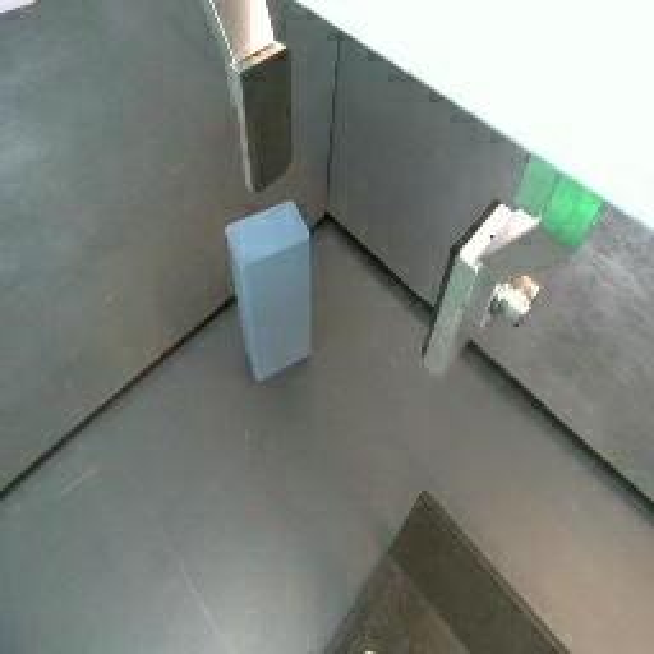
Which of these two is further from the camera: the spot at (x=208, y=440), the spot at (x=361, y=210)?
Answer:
the spot at (x=361, y=210)
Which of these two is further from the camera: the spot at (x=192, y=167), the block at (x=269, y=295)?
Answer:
the spot at (x=192, y=167)
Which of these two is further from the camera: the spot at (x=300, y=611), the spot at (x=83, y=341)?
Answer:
the spot at (x=83, y=341)
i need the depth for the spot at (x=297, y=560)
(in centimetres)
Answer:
about 26.4 centimeters
